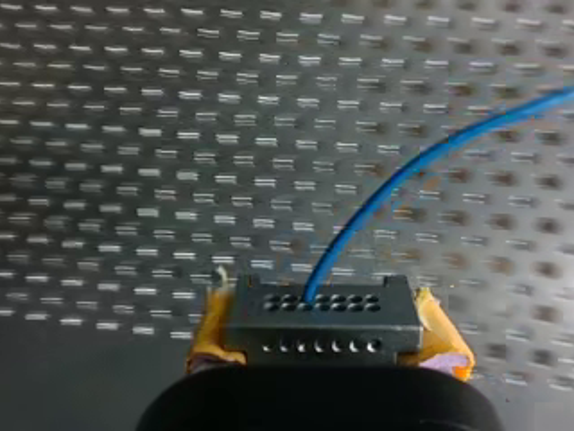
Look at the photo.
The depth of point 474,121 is 24.8 cm.
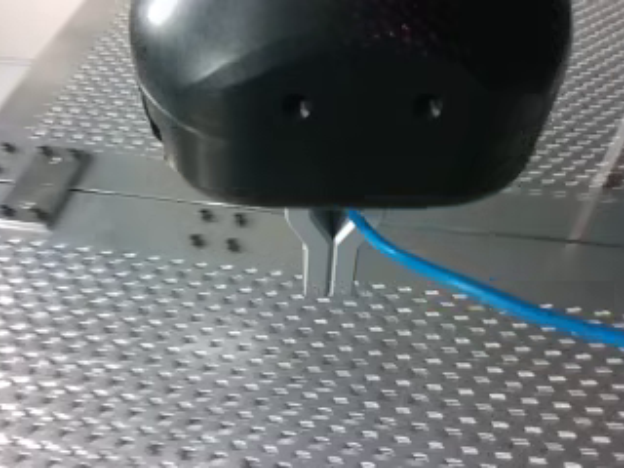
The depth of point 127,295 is 44.6 cm.
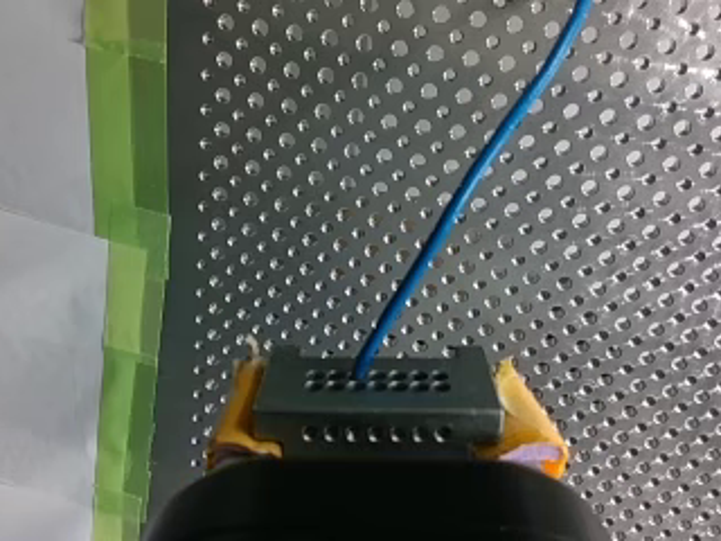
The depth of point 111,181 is 43.6 cm.
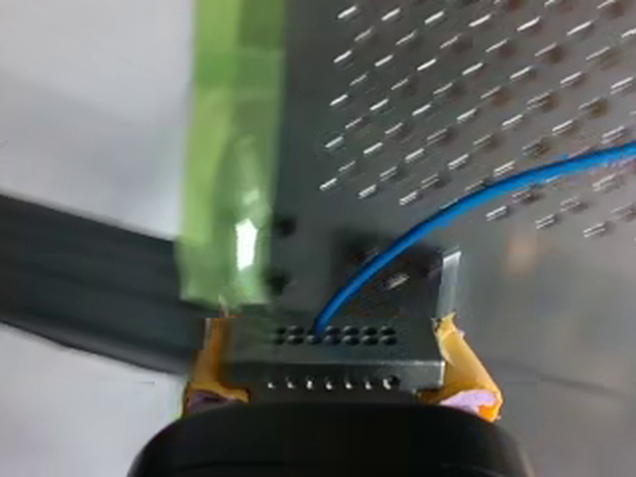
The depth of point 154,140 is 32.2 cm.
